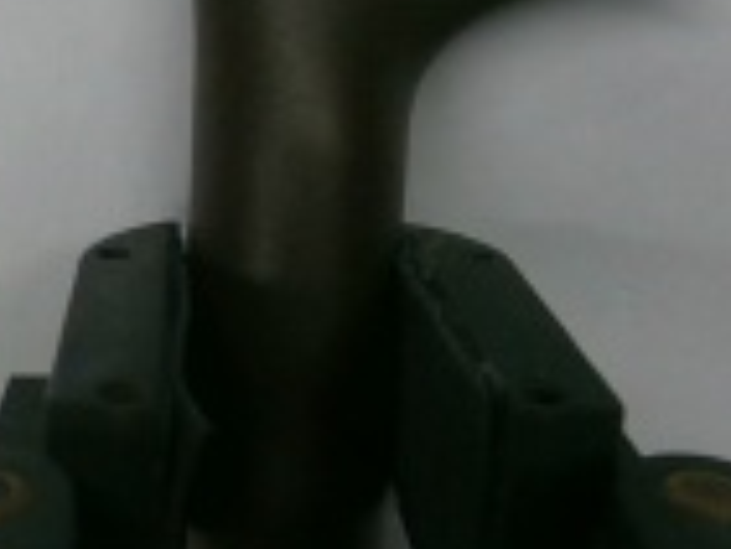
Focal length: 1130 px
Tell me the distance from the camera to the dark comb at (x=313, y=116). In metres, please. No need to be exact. 0.08 m
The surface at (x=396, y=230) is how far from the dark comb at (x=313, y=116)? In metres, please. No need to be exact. 0.01 m
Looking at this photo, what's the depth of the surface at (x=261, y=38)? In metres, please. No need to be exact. 0.08 m
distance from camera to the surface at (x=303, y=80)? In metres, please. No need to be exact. 0.08 m
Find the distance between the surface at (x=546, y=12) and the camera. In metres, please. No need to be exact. 0.11 m
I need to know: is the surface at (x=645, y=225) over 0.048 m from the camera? yes
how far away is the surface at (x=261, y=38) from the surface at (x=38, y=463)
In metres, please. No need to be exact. 0.03 m
